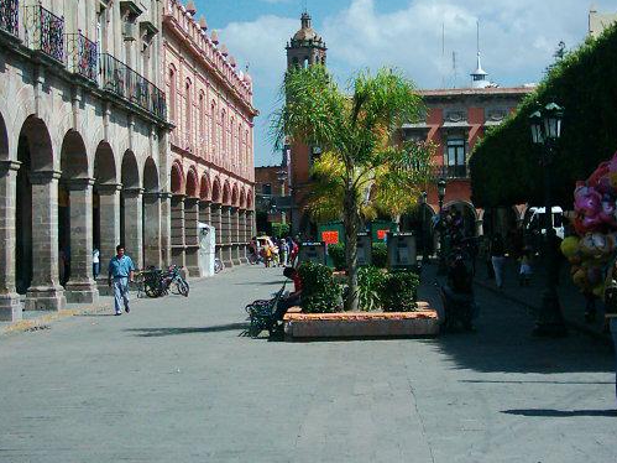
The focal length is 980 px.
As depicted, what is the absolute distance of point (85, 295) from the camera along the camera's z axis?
83.3 ft

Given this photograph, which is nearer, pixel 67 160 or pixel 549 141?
pixel 549 141

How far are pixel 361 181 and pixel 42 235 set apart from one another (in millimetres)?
8046

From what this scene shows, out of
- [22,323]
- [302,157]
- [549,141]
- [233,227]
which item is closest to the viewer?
[549,141]

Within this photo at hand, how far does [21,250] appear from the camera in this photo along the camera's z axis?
3017cm

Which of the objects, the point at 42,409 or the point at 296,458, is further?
the point at 42,409

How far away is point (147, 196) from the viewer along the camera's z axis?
1324 inches

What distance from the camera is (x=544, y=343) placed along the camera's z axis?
50.7 feet

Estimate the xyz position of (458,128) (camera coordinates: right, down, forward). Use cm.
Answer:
(1044, -721, 6836)

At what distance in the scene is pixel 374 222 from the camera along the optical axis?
1689 inches

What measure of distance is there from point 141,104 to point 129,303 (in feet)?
23.9

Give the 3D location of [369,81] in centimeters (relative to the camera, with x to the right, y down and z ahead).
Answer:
(113, -281, 1826)

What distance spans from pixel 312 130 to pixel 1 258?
676 centimetres

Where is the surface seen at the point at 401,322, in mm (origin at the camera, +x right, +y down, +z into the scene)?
(1492, 1458, 15915)

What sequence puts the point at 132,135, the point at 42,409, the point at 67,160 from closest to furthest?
the point at 42,409 → the point at 67,160 → the point at 132,135

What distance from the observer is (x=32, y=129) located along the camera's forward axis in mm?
22158

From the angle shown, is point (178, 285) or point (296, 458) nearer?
point (296, 458)

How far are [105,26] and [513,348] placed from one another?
691 inches

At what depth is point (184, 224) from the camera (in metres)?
40.1

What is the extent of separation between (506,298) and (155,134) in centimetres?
1342

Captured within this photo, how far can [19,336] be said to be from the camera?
60.4ft

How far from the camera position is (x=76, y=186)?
25.4 meters

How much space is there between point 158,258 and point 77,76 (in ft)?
34.2
